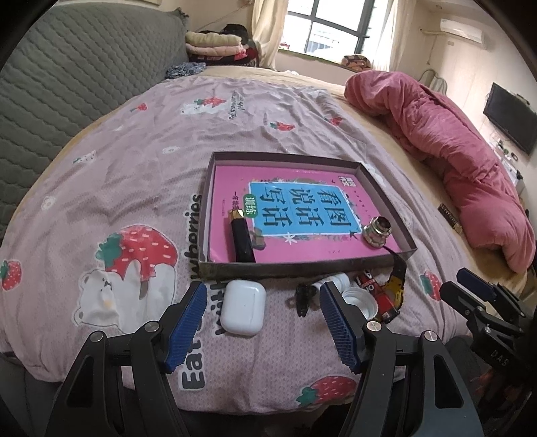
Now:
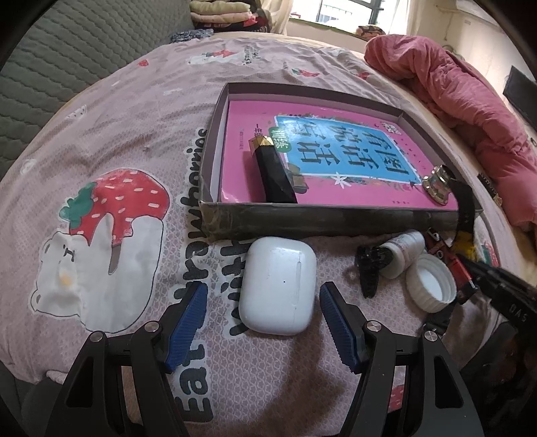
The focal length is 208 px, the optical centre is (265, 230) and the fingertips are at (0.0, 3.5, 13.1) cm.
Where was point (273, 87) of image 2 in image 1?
[250, 155]
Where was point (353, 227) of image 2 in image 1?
[295, 272]
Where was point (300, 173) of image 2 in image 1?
[261, 234]
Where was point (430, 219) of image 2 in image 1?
[363, 261]
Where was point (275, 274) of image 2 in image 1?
[240, 300]
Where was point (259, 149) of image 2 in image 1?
[233, 222]
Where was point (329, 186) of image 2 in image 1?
[281, 243]
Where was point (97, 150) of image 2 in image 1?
[115, 204]
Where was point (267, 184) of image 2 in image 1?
[237, 249]
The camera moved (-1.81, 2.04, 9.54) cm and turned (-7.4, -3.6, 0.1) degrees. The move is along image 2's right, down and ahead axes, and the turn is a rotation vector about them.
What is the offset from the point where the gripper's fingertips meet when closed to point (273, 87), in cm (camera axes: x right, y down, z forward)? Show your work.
In image 1: (250, 155)
Lens distortion: too large to triangulate
Depth by eye ≈ 24.2 cm
Right of the camera ≈ 1.1 cm
Down from the camera ≈ -20.0 cm
From the fingertips = (right, down, depth) - fingertips = (1.1, -20.0, 24.2) - (0.0, 3.5, 13.1) = (1.1, -23.5, 11.1) cm
If I closed now, would that point be between the fingertips? no
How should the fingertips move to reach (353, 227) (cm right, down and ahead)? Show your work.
In image 1: (295, 272)
Lens distortion: too large to triangulate
Depth by eye ≈ 13.9 cm
Right of the camera ≈ 6.3 cm
Down from the camera ≈ -0.2 cm
From the fingertips = (right, down, depth) - fingertips = (6.3, -0.2, 13.9) - (0.0, 3.5, 13.1) = (6.3, -3.7, 0.8) cm
If I closed now, would that point be between the fingertips? no
